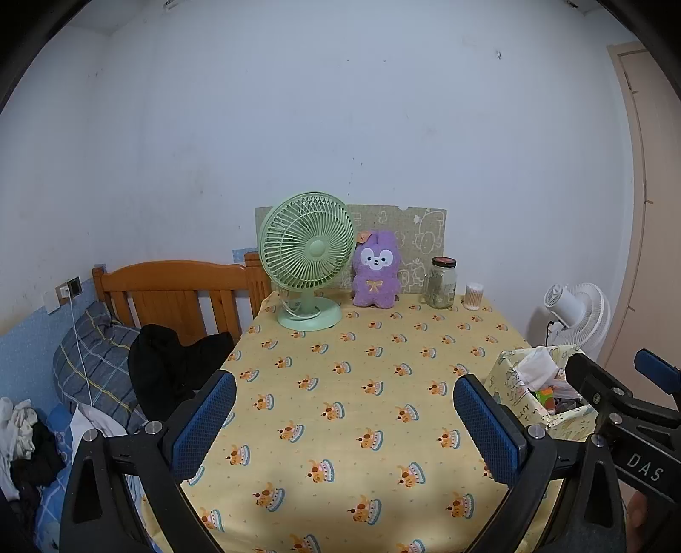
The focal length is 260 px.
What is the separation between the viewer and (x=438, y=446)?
31.7 cm

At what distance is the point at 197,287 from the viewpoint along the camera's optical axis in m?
0.847

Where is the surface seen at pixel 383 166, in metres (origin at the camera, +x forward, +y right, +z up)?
(0.703, 0.119, 0.389)

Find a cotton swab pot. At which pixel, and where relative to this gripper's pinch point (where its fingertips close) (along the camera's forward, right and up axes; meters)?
[474,296], offset (0.586, 0.392, 0.038)

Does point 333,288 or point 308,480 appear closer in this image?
point 308,480

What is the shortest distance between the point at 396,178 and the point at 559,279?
2.524ft

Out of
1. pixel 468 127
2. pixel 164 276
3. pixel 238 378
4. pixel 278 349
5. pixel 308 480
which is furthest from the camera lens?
pixel 164 276

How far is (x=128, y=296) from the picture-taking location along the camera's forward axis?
2.946ft

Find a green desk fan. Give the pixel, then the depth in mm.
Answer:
(307, 258), 524 mm

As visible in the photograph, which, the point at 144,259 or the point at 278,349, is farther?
the point at 144,259

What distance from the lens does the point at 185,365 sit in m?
0.802

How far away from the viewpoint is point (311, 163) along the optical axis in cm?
70.7

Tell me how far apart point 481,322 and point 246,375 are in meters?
0.602

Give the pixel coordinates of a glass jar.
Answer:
(440, 283)

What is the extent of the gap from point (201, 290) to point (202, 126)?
0.594 meters

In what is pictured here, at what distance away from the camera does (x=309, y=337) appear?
60.5 cm

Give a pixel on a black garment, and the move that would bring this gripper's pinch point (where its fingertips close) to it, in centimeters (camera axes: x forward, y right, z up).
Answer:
(171,361), offset (60.7, -58.6, -18.4)

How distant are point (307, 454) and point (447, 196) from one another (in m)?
0.764

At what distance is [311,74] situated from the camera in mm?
583

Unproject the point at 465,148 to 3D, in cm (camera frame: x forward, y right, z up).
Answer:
(65.5, 38.0, 46.3)

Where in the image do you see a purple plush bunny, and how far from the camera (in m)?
[376,273], 0.724 m

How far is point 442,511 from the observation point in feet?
0.717

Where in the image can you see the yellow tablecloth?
(348, 361)
